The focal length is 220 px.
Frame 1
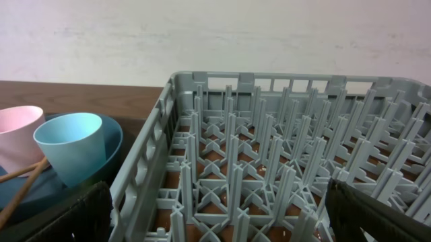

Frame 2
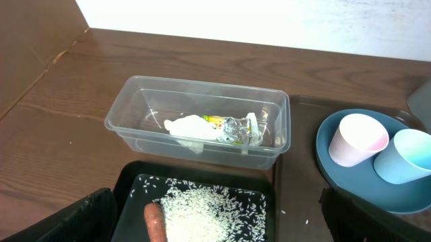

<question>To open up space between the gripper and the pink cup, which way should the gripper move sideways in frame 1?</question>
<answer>right</answer>
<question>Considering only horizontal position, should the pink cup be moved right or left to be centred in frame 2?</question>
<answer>left</answer>
